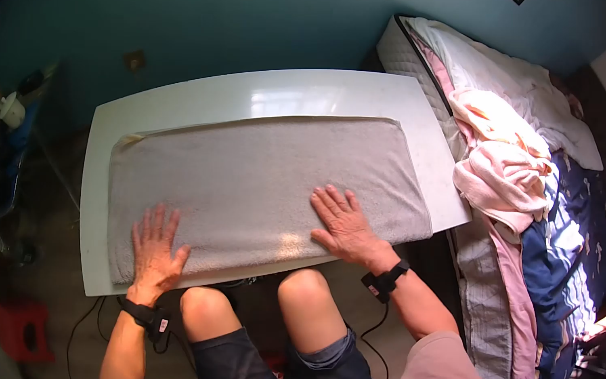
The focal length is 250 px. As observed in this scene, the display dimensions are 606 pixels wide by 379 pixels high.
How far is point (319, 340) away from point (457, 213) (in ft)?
1.504

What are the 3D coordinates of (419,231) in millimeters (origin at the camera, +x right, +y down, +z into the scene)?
(256, 90, 496)

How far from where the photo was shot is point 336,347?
1.248 feet

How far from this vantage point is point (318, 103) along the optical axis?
155.3cm

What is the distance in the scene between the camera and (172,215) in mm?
424

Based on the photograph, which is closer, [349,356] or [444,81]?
[349,356]

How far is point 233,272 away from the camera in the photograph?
0.410 m

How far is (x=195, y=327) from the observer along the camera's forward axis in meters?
0.342

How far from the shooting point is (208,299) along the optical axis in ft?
1.235

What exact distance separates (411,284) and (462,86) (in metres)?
0.576

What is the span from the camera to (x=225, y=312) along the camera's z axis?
383 mm

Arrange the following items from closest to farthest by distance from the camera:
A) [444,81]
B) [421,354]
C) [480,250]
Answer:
[421,354] < [480,250] < [444,81]

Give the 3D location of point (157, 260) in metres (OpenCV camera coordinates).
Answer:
(-0.257, 0.118, 0.368)

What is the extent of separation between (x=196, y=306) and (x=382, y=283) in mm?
330

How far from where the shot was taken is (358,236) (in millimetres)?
440

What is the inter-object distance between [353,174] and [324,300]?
26.5 cm

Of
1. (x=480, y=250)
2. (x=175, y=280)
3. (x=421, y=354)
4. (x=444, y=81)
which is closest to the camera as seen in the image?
(x=421, y=354)

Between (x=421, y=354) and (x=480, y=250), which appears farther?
(x=480, y=250)

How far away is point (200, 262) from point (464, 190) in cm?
62.8

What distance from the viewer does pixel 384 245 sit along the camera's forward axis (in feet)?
1.399

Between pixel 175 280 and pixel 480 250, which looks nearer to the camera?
pixel 175 280

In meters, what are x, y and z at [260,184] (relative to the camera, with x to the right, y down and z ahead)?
(-0.082, -0.010, 0.479)

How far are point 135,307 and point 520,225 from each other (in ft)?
2.673
